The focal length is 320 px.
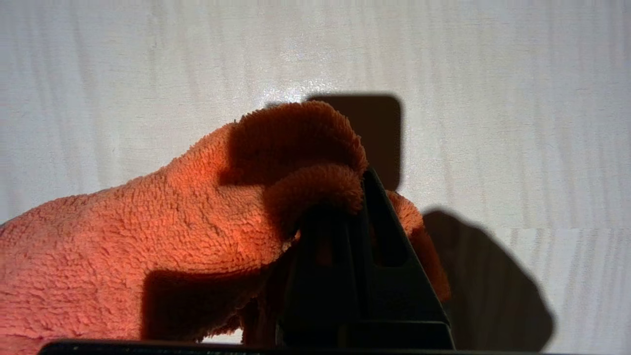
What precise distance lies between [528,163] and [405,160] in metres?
0.061

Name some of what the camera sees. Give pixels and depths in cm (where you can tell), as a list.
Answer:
- tabletop (493, 123): 15.4 cm
- cloth (197, 222)

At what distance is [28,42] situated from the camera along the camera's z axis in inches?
5.73

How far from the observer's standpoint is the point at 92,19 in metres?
0.145

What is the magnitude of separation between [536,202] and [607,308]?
0.229ft

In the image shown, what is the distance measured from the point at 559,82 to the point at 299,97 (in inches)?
4.90

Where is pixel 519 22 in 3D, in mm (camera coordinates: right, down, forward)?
(95, -74, 149)

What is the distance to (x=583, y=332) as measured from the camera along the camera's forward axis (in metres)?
0.168

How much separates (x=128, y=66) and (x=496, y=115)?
174 millimetres

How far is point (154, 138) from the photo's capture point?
0.151m

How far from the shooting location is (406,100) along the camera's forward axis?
0.500 feet

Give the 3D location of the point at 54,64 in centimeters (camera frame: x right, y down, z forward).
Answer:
(-12.0, -5.4, 14.7)

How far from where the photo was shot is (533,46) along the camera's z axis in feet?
0.495

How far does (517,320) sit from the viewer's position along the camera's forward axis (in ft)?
0.543

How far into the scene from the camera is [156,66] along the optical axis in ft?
0.485
